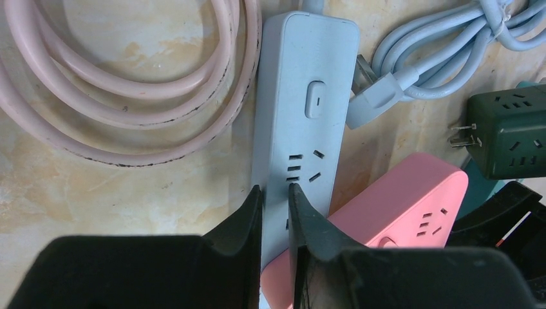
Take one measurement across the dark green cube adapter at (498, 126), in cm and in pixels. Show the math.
Physical size: about 7.0 cm
Opposite edges: (498, 91), (498, 179)
Size in the image = 179 - 91 = 88 px
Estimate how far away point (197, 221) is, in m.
0.163
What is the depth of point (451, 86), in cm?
16.7
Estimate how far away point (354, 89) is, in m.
0.158
